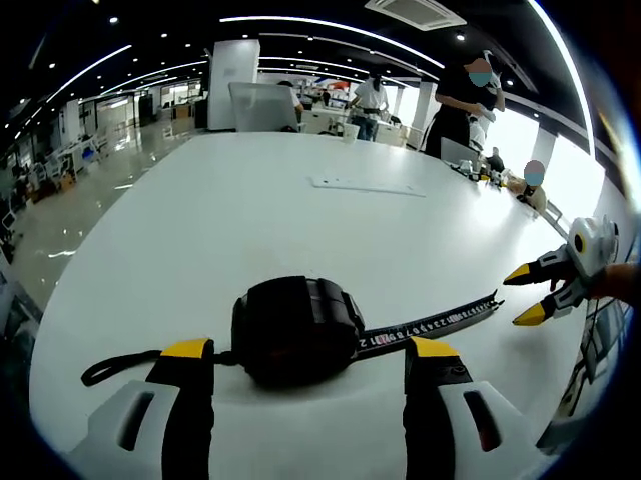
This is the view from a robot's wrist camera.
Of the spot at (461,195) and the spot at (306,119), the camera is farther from the spot at (306,119).
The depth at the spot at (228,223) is 11.9 inches.
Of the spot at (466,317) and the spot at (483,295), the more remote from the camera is the spot at (483,295).
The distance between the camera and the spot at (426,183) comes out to 23.5 inches.
